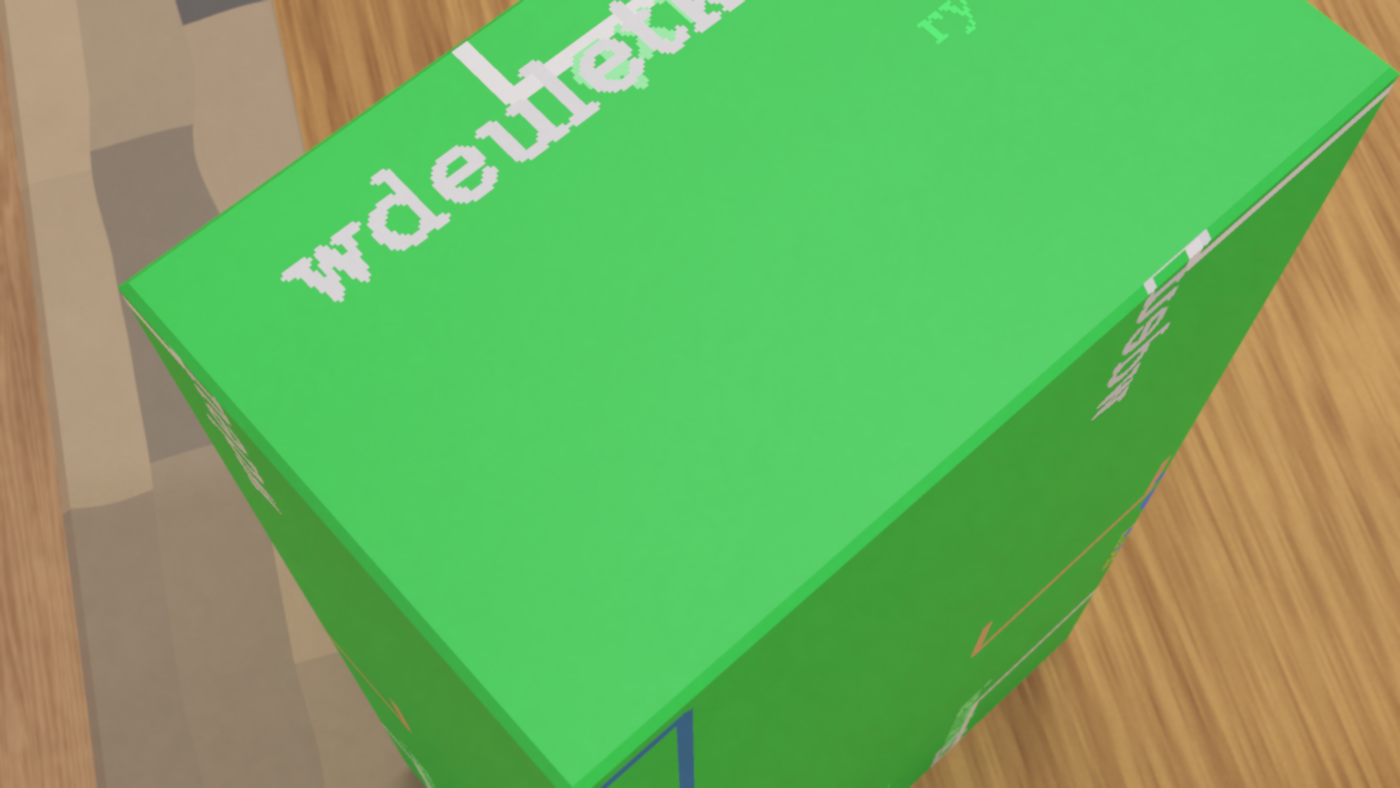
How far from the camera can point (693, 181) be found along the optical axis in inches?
5.96

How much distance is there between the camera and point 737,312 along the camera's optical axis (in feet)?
0.480

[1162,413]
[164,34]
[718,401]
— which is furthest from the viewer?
[164,34]

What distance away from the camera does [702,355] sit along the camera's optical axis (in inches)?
5.69

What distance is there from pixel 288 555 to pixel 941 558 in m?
0.071

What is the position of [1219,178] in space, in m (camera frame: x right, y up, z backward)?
(0.043, 0.018, -0.151)

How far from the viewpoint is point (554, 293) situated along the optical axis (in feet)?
0.482

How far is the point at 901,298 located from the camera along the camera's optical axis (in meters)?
0.147

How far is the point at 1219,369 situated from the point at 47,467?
1.047 meters

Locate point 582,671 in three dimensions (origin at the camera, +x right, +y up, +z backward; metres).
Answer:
(-0.009, -0.020, -0.134)

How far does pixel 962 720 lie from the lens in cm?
27.5

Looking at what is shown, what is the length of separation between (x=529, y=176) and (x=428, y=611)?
0.038 meters

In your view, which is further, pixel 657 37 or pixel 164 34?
pixel 164 34

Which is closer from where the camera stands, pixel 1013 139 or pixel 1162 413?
pixel 1013 139

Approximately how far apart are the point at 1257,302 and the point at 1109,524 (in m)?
0.051

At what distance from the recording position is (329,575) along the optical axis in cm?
16.8

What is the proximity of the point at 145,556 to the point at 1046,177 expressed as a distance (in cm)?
20.3

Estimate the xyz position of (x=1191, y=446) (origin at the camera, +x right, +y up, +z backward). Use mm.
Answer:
(85, -9, -316)

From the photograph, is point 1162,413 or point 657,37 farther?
point 1162,413

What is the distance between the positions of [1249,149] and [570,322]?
58 mm

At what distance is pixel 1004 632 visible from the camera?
23.6 centimetres

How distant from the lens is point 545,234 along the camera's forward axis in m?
0.149

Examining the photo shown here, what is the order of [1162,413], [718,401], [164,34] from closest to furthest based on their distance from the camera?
[718,401], [1162,413], [164,34]
